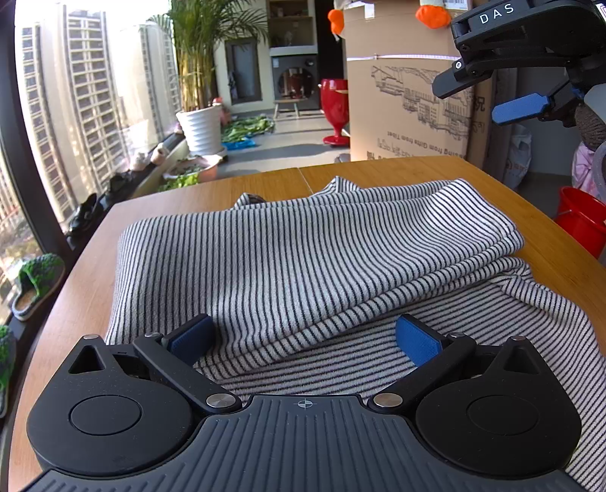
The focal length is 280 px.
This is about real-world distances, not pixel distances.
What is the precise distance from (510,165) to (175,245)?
1.638 metres

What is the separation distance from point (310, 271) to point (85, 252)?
26.7cm

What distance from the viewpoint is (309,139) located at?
2.297 m

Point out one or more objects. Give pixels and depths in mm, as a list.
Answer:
- striped garment (303, 257): 161 mm

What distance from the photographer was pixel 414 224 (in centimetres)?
18.9

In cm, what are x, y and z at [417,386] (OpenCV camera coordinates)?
(3.0, 3.6, 6.6)

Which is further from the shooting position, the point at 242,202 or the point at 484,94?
the point at 484,94

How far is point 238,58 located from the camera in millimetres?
3076

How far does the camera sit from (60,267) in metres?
0.647

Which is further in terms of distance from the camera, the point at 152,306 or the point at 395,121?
the point at 395,121

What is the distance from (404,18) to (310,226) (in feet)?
2.483

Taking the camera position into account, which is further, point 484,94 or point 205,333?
point 484,94

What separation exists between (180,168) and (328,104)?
3.774 feet

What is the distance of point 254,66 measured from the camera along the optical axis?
10.379 feet

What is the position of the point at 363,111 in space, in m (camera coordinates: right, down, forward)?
(0.204, -0.477, 0.874)

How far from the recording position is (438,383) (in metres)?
0.068

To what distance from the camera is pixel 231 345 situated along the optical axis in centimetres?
12.7

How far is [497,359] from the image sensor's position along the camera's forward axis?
0.226 ft
